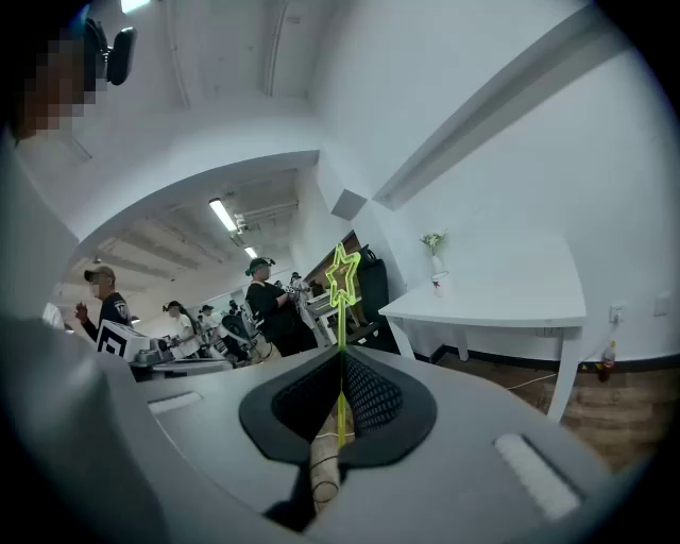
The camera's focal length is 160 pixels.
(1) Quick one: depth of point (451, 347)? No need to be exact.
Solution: 44 inches.
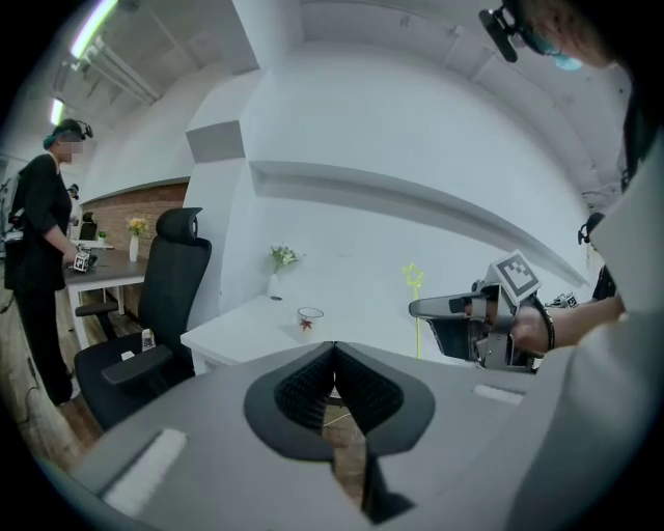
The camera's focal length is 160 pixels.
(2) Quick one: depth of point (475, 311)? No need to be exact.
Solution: 6 inches.
